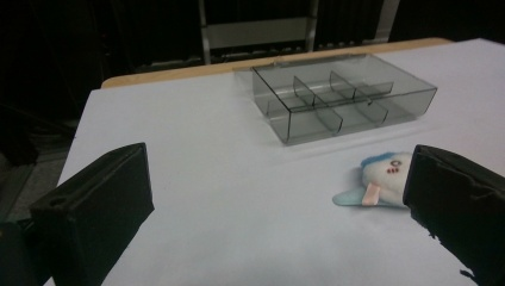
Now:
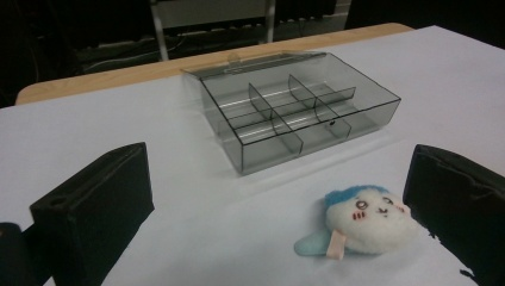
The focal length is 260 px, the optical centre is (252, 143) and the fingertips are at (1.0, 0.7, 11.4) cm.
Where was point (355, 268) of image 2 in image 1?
[388, 219]
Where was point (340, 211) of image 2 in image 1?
[375, 167]
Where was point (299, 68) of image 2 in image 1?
[341, 66]
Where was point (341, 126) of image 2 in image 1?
[377, 111]
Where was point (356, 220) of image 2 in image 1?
[390, 173]
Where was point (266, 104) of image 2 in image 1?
[309, 91]
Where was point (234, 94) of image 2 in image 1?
[279, 87]
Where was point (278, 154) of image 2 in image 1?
[319, 131]
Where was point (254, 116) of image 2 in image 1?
[298, 101]
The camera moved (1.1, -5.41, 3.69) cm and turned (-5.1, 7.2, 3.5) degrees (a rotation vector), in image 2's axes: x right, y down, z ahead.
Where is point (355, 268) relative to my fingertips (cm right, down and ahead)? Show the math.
In image 1: (388, 219)
Lens distortion: small
Without the rotation = (388, 219) rotated by (5.1, -7.2, -3.5) degrees = (350, 184)
Disparity in y = 184 - 268 = -84 px
Pixels from centre = 184 - 143 = 41 px
Depth = (focal length * move down - pixels from centre * move ahead) / disparity = (260 * (-5.41) - 41 * 3.69) / (-84) = (-1406.6 - 151.29) / (-84) = -1557.89 / (-84) = 18.5 cm
Right of the camera ~ 7.4 cm
Down from the camera ~ 9.1 cm
From the fingertips = (right, down, depth) - fingertips = (7.4, 9.1, 18.5) - (1.0, 0.7, 11.4) = (6.4, 8.4, 7.1) cm
Would closing now pinch that exact spot? no
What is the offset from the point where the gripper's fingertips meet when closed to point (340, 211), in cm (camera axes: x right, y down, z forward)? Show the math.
In image 1: (375, 167)
Lens distortion: small
Without the rotation = (375, 167) rotated by (5.1, -7.2, -3.5) degrees = (337, 137)
Disparity in y = 137 - 211 = -74 px
Pixels from centre = 137 - 143 = -6 px
Depth = (focal length * move down - pixels from centre * move ahead) / disparity = (260 * (-5.41) - (-6) * 3.69) / (-74) = (-1406.6 - (-22.14)) / (-74) = -1384.46 / (-74) = 18.7 cm
Right of the camera = (x - centre x) * depth / focal length = (340 - 252) * 18.7 / 260 = 6.3 cm
Down from the camera = (y - centre y) * depth / focal length = (211 - 143) * 18.7 / 260 = 4.9 cm
From the fingertips = (right, down, depth) - fingertips = (6.3, 4.9, 18.7) - (1.0, 0.7, 11.4) = (5.3, 4.2, 7.3) cm
Would closing now pinch that exact spot? no
